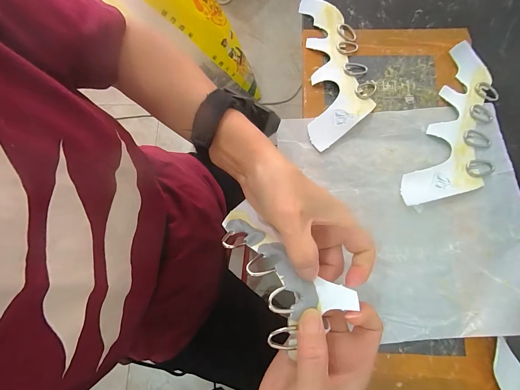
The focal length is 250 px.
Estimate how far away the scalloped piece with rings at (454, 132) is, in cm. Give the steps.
Edge pixels: (468, 42), (407, 205)
Physical span ≈ 21.0 cm
Span in pixels = √((468 - 407)² + (205 - 42)²) = 174 px
Distance from the camera = focal length × physical span / span in pixels = 250 × 21.0 / 174 = 30.2 cm
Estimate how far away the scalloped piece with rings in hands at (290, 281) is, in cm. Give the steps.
Edge pixels: (235, 207), (359, 310)
Physical span ≈ 13.2 cm
Span in pixels = √((359 - 235)² + (310 - 207)²) = 161 px
Distance from the camera = focal length × physical span / span in pixels = 250 × 13.2 / 161 = 20.5 cm
